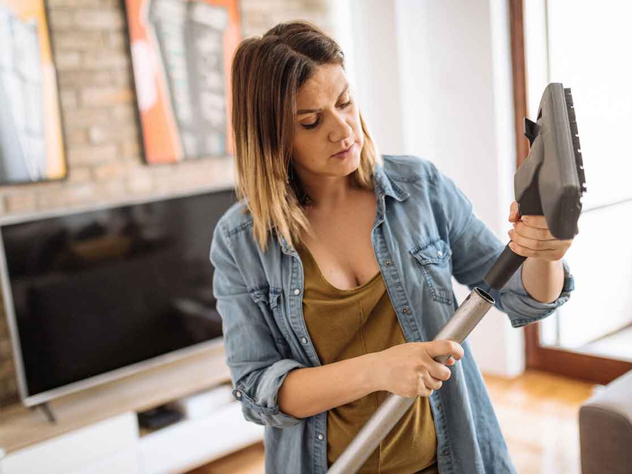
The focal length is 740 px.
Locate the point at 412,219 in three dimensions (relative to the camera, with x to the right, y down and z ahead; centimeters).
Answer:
(15, -3, 115)

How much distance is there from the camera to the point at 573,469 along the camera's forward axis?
102 inches

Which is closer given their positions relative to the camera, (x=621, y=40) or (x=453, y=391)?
(x=453, y=391)

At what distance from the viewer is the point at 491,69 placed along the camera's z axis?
10.7ft

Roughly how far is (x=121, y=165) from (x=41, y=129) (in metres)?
0.37

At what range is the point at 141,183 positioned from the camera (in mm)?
3116

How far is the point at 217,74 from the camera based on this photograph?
3326 mm

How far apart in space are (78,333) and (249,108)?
1865 millimetres

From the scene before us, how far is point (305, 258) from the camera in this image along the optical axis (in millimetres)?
1142

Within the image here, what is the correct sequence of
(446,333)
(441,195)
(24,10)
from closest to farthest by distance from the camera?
(446,333) → (441,195) → (24,10)

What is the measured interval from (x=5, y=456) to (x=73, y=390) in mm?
374

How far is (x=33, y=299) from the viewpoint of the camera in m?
2.58

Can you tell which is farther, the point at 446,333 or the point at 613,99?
the point at 613,99

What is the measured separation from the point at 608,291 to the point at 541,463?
949mm

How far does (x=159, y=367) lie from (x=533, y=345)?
69.0 inches

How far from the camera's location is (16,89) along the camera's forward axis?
8.92ft

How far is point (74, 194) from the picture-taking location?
292 cm

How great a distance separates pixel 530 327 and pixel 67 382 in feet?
6.87

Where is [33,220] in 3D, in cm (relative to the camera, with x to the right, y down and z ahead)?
(-99, -6, 257)

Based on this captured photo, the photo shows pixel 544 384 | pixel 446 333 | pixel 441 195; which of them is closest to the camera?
pixel 446 333

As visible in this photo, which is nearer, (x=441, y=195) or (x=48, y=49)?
(x=441, y=195)

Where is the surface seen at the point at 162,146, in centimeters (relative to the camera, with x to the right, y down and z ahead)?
(-66, -39, 314)

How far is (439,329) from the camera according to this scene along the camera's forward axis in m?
1.11
